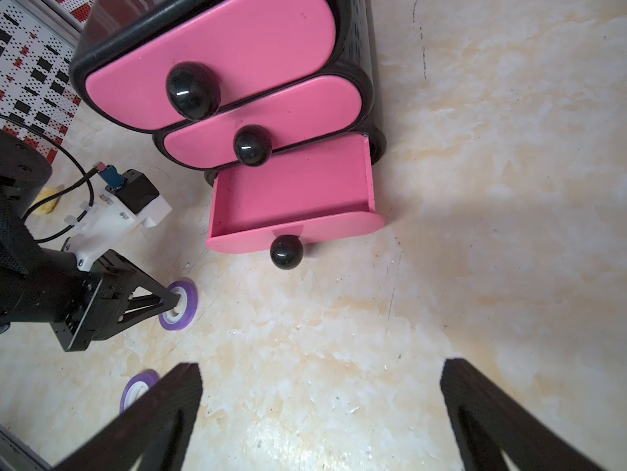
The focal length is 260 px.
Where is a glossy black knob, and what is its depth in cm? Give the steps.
Pixel: (194, 94)
Edges: (169, 98), (217, 82)
Span in pixels = √((217 − 169)² + (98 − 82)²) = 51 px
Actual span ≈ 3.0 cm
Distance = focal length × actual span / span in pixels = 260 × 3.0 / 51 = 15.3 cm
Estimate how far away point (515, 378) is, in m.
0.186
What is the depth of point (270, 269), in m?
0.290
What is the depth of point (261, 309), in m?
0.281
